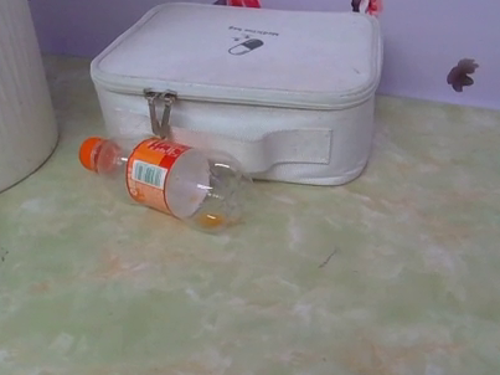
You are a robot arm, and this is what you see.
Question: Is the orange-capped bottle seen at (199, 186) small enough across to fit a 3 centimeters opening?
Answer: No.

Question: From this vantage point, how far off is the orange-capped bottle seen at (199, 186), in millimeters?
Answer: 372 millimeters, roughly.

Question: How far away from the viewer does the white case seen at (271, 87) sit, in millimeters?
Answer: Its depth is about 390 millimeters.

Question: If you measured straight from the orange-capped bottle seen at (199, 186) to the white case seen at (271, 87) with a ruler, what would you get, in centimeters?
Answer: Straight line: 10.0 centimeters.

